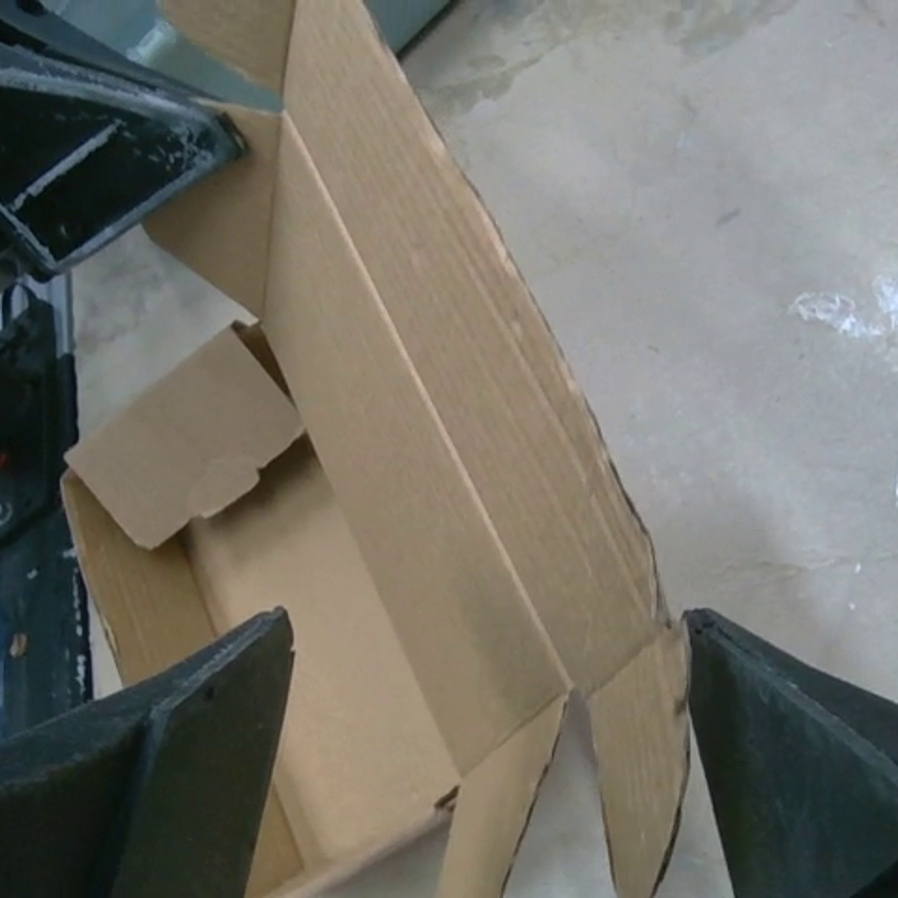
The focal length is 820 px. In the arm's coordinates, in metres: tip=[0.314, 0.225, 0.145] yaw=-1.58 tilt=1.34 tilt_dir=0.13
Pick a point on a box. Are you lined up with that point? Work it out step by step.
Box: pixel (403, 421)
Going straight down, the gripper lands at: (541, 634)
Error right in the image: about -0.036 m
Error up in the image: about 0.059 m
Image right, in the arm's axes = (cos(yaw), sin(yaw)) = (cos(-1.58), sin(-1.58)) = (-0.009, -1.000)
Image up, in the arm's axes = (-sin(yaw), cos(yaw)) = (1.000, -0.009)
Move = error right * image right + error up * image up = -0.036 * (-0.009, -1.000) + 0.059 * (1.000, -0.009) = (0.059, 0.035) m
New position = tip + move = (0.314, 0.225) + (0.059, 0.035) = (0.373, 0.260) m
Distance to move = sqrt(0.059^2 + 0.035^2) = 0.069 m
Lined up (within 0.02 m)? 0.069 >= 0.02, so no
